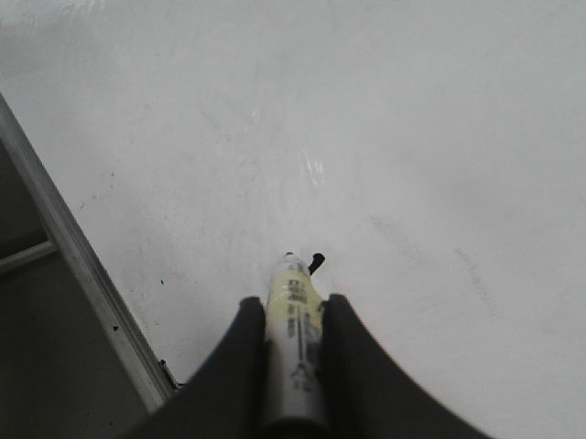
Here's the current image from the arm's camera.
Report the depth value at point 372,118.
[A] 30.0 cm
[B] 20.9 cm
[B]
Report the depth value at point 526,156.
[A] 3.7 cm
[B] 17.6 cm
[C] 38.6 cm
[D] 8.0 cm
[B]
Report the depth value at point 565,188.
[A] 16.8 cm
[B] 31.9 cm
[A]
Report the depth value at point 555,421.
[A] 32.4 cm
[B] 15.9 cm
[B]
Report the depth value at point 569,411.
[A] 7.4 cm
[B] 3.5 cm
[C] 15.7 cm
[C]
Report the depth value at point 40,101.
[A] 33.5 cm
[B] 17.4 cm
[A]
